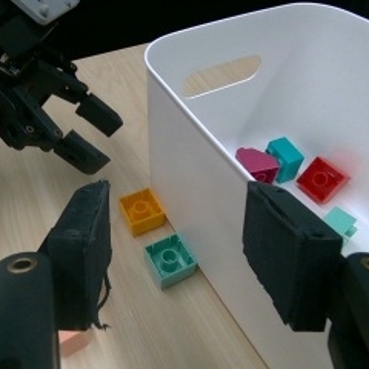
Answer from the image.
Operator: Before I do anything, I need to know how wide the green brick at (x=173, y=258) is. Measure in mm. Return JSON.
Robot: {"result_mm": 34}
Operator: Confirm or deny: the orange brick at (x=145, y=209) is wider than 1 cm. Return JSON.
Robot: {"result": true}
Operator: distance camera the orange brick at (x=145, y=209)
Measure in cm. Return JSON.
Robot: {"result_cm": 29.3}
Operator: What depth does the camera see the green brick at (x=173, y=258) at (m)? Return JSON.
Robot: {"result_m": 0.273}
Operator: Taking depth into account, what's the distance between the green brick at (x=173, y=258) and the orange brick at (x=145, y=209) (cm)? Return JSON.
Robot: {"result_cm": 4.9}
